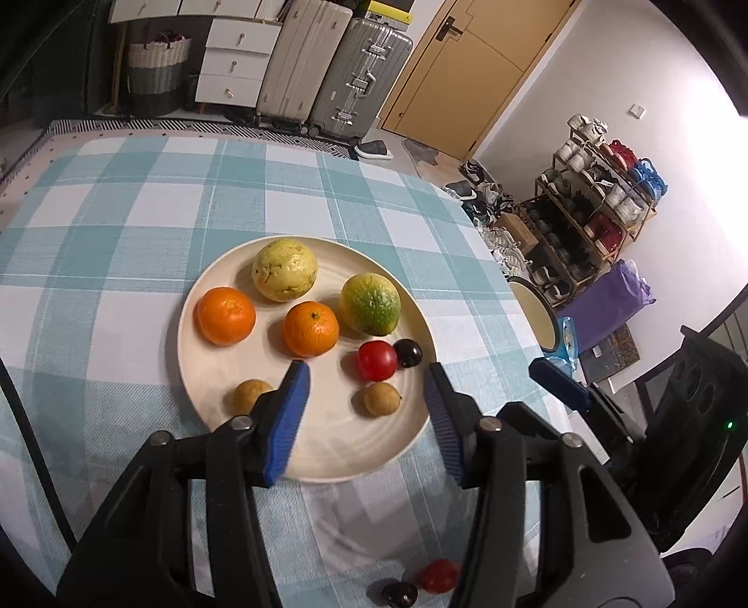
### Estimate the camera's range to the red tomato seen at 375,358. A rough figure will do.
8 inches

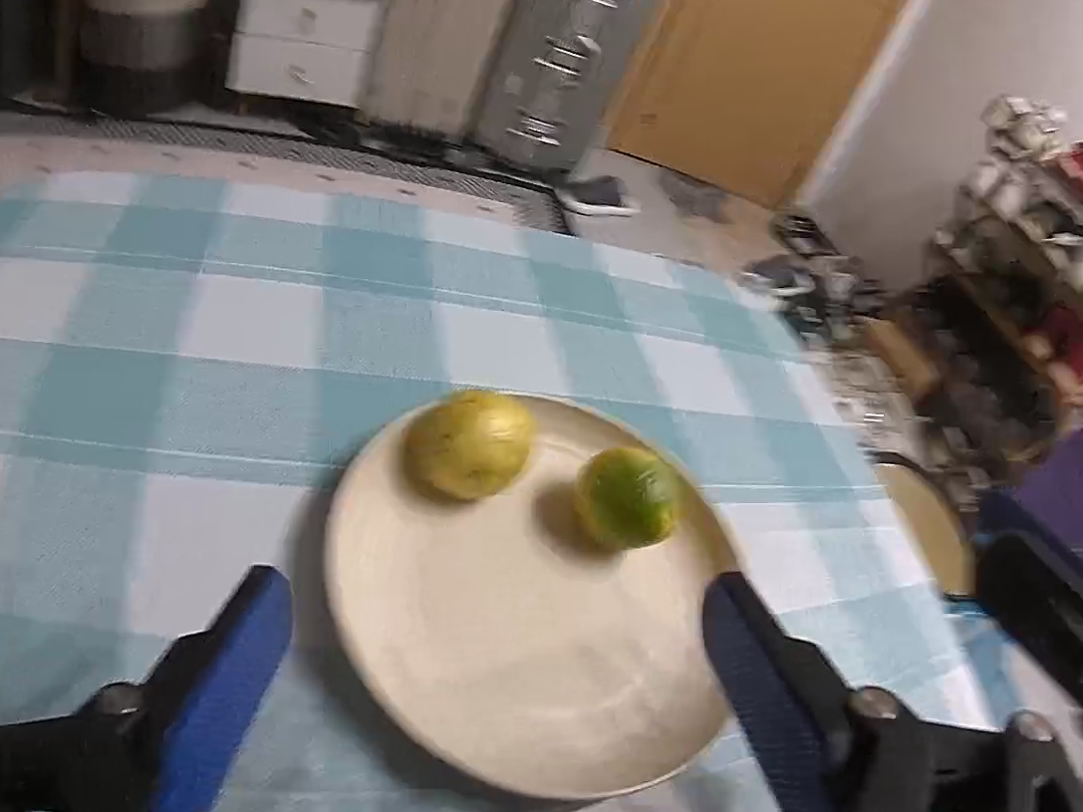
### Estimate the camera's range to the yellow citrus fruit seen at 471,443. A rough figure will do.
10 inches

